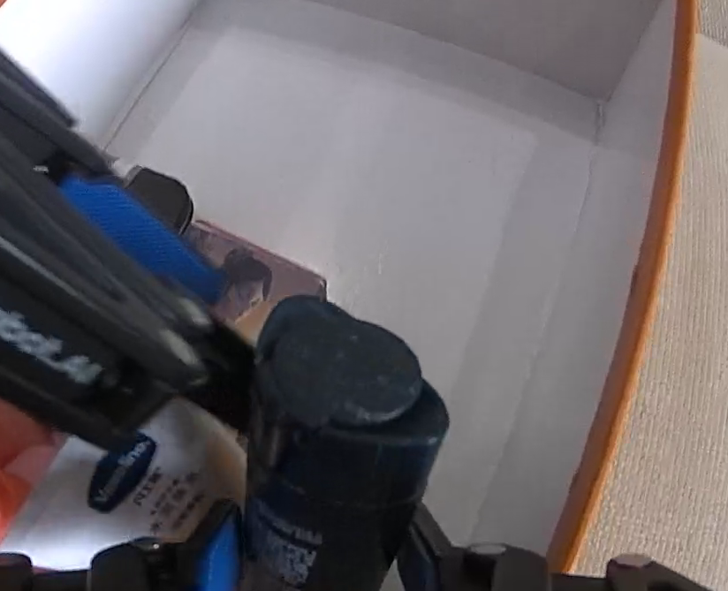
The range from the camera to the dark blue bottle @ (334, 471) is 9.4 cm.
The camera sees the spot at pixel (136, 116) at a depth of 27.4 cm.
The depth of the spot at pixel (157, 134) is 27.0 cm.
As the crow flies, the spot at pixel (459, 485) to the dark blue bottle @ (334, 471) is 12.8 cm.
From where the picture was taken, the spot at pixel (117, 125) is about 27.2 cm away.
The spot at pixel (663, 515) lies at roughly 20.5 cm from the camera.
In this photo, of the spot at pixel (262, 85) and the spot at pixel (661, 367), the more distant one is the spot at pixel (262, 85).
